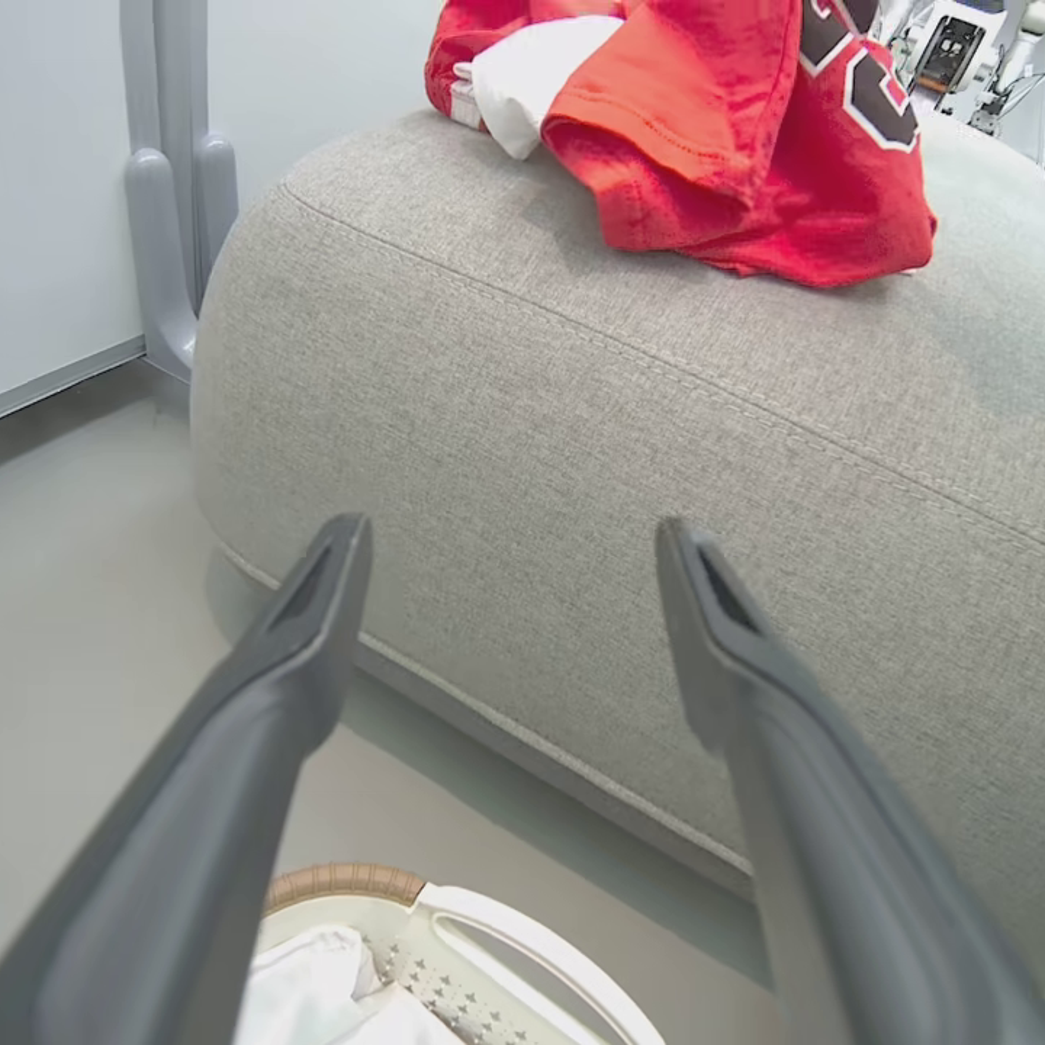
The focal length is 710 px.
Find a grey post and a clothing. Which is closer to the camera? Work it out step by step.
Grey post: at (171, 190), depth ≈ 57.4 cm
Clothing: at (724, 131), depth ≈ 27.3 cm
Depths: 27.3 < 57.4
Closer to the camera: clothing
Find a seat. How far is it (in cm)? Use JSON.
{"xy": [797, 508], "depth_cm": 26.5}
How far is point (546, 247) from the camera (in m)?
0.30
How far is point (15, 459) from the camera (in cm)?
59.1
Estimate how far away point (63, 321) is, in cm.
55.8
